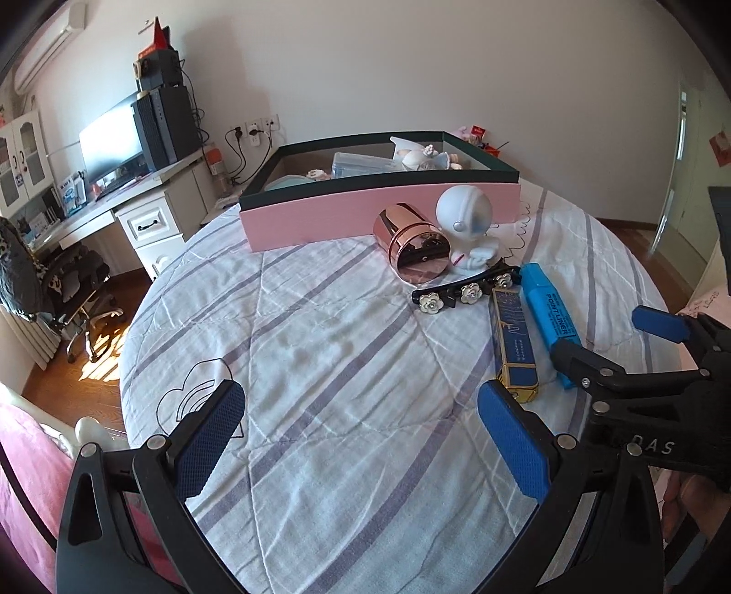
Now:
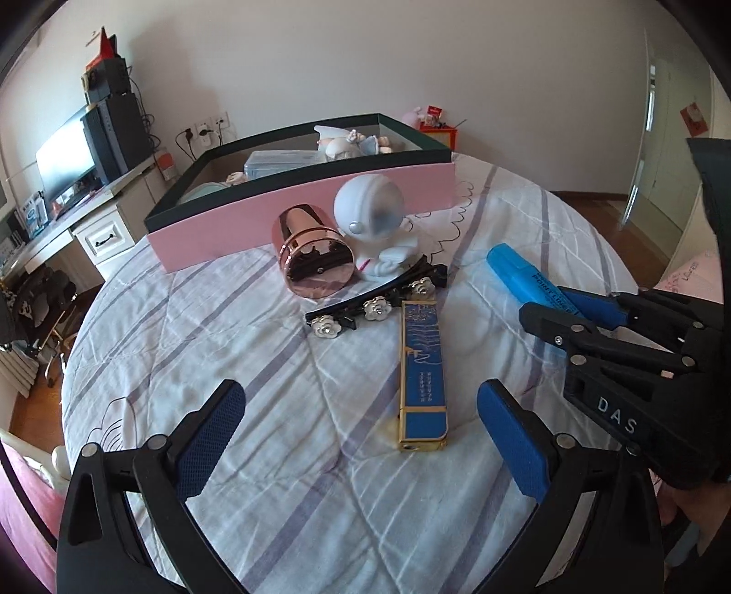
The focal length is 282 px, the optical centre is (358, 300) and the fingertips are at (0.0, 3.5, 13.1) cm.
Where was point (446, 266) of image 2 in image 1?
[519, 267]
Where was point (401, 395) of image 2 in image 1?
[502, 355]
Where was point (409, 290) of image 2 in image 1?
[493, 283]
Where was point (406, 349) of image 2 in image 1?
[501, 322]
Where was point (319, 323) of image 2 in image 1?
[427, 299]
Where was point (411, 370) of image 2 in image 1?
[507, 338]
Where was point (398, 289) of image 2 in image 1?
[486, 281]
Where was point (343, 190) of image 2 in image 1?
[446, 195]
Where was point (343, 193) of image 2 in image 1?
[446, 198]
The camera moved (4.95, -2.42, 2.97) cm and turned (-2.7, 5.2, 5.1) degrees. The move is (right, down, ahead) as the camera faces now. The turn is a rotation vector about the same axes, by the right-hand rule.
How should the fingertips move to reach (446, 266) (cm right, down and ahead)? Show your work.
Same point in image 1: (519, 267)
Lens distortion: too large to triangulate
Depth by eye ≈ 17.4 cm
Right of the camera ≈ 5.6 cm
Down from the camera ≈ -2.2 cm
From the fingertips = (right, down, depth) − fingertips = (5.6, -2.2, 17.4) − (0.0, 3.5, 13.1) = (5.6, -5.7, 4.3) cm
Between the fingers? no
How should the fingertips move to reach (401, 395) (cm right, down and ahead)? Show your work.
Same point in image 1: (502, 355)
Lens distortion: too large to triangulate
Depth by eye ≈ 11.5 cm
Right of the camera ≈ 1.8 cm
Down from the camera ≈ 4.1 cm
From the fingertips = (right, down, depth) − fingertips = (1.8, 4.1, 11.5) − (0.0, 3.5, 13.1) = (1.8, 0.6, -1.6) cm
Between the fingers? yes
